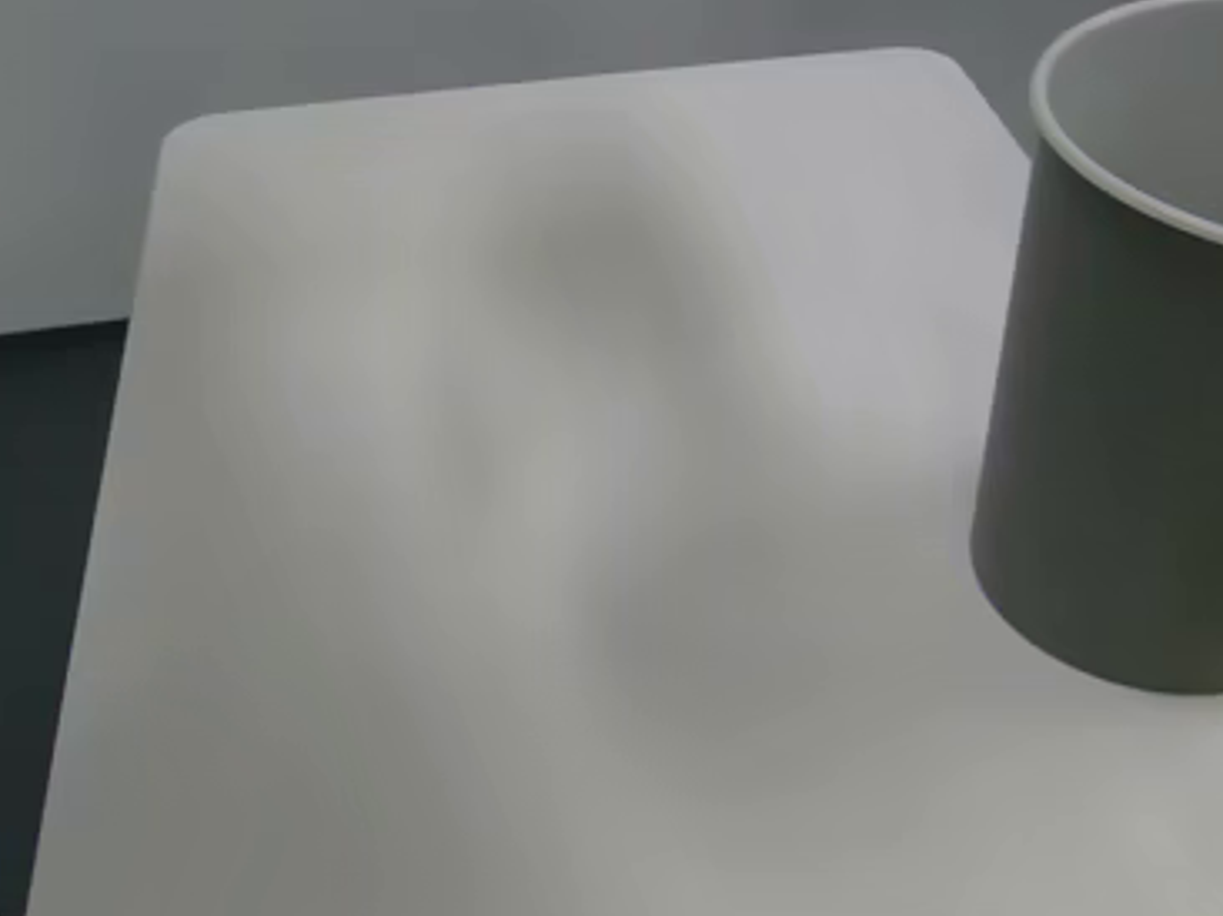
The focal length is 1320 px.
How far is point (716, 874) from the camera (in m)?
0.529
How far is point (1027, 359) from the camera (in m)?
0.525
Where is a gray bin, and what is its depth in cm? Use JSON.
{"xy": [1137, 352], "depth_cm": 46.4}
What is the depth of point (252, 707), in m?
0.600
